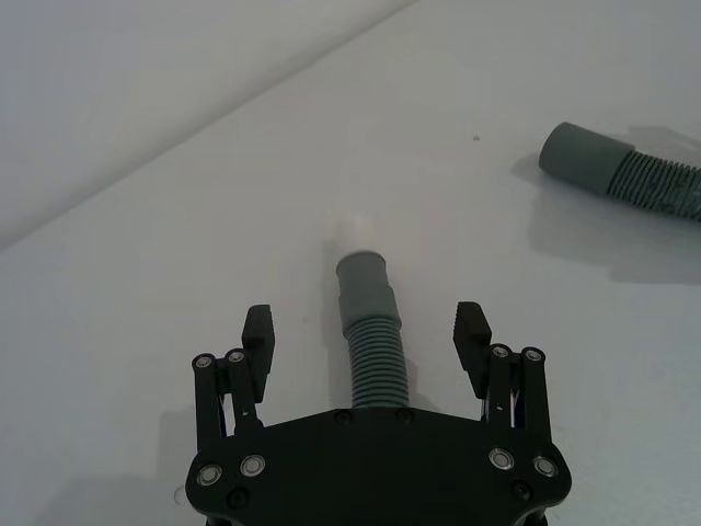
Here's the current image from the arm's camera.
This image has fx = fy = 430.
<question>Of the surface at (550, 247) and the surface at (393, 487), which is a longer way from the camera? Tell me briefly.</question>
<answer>Farther: the surface at (550, 247)</answer>
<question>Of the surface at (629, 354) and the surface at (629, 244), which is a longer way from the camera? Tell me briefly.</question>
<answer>Farther: the surface at (629, 244)</answer>
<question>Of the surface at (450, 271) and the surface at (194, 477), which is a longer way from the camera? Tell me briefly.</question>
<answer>Farther: the surface at (450, 271)</answer>
